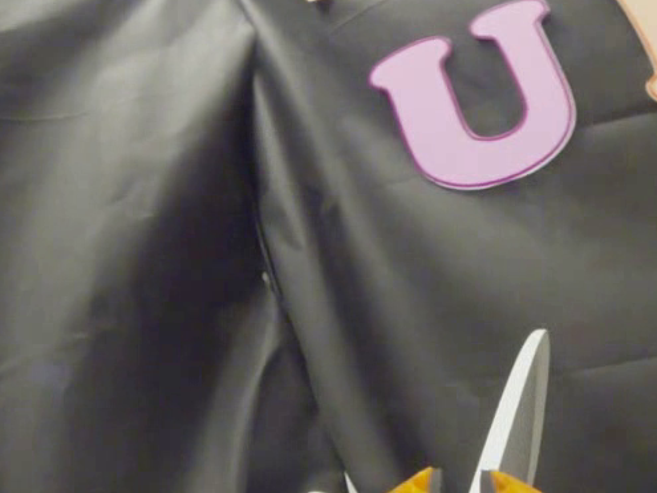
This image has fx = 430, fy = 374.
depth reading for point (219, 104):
71.6 centimeters.
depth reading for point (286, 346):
60.0 centimeters.
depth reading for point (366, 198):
63.3 centimeters.
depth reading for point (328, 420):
57.8 centimeters.
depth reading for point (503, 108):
51.9 centimeters.
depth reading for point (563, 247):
45.7 centimeters.
